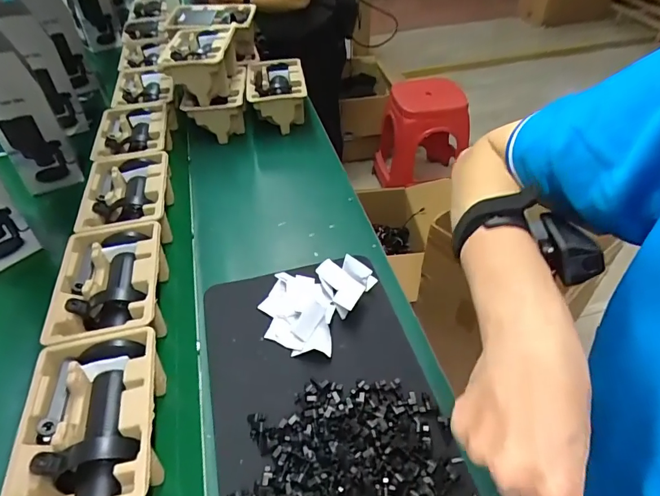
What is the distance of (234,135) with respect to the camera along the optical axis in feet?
3.695

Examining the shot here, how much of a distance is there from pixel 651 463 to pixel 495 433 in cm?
9.4

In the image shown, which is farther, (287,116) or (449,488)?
(287,116)

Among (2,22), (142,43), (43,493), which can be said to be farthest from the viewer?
(142,43)

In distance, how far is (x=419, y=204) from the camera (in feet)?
6.190

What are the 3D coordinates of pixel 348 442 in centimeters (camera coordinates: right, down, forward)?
(2.3, 24.6, 55.5)

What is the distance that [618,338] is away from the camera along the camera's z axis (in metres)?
0.265

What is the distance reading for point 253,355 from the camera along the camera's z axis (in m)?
0.676

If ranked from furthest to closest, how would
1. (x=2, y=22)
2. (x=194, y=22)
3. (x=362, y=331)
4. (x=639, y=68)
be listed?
(x=194, y=22) > (x=2, y=22) > (x=362, y=331) > (x=639, y=68)

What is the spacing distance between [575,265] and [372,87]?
1.985 metres

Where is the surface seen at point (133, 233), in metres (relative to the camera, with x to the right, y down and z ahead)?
(-0.334, -0.025, 0.747)

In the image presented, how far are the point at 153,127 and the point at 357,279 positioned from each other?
60.2cm

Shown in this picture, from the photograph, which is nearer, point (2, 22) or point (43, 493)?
point (43, 493)

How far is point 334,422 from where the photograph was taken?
0.576 meters

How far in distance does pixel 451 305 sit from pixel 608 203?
1007 mm

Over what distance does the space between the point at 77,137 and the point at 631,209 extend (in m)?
1.293

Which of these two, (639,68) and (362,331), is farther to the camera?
(362,331)

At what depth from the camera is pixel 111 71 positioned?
1.644 m

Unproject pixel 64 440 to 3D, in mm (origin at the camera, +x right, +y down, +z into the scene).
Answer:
(-302, 219, 499)

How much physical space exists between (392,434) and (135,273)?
0.436 meters

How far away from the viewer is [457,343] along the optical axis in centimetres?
132.9

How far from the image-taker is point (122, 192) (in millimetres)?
882

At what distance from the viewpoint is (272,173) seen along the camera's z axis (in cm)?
108.9
